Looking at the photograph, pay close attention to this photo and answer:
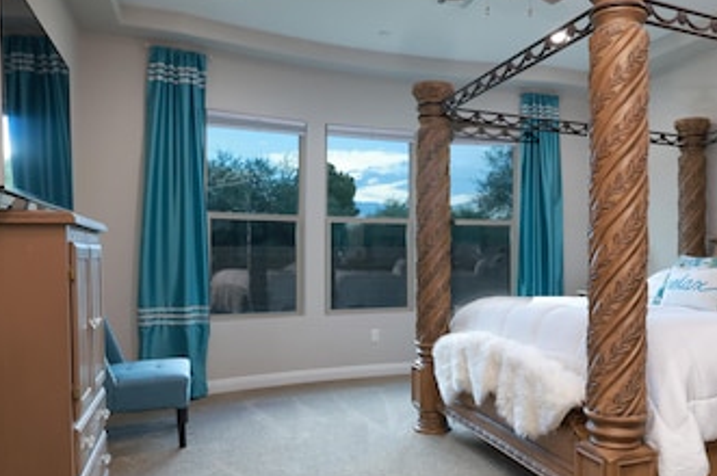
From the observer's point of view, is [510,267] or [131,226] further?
[510,267]

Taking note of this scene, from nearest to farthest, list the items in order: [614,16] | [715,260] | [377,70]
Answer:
[614,16], [715,260], [377,70]

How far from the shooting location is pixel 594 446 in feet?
6.45

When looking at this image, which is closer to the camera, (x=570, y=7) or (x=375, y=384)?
(x=570, y=7)

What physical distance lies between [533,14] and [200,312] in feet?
10.9

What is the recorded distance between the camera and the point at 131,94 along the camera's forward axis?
4672mm

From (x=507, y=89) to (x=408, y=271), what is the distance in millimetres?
2015

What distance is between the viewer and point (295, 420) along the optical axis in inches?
155

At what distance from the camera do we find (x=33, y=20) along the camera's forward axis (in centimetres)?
243

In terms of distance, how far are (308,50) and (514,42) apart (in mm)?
1662

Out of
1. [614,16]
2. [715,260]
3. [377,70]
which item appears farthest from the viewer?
[377,70]

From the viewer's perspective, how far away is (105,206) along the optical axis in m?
4.63

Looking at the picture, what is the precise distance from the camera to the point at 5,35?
2136mm

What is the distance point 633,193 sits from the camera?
6.34ft

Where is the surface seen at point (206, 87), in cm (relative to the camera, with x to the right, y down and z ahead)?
(-113, -117, 485)

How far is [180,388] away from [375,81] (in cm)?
314

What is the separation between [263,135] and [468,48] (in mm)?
1889

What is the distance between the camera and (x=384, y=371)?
5258mm

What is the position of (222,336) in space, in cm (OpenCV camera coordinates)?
(-104, 80, 490)

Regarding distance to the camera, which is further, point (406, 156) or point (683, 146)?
point (406, 156)

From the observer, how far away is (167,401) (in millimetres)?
3494

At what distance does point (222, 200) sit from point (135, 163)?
69 centimetres

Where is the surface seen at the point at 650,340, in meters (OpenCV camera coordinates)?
(1.15, 0.40, 2.11)
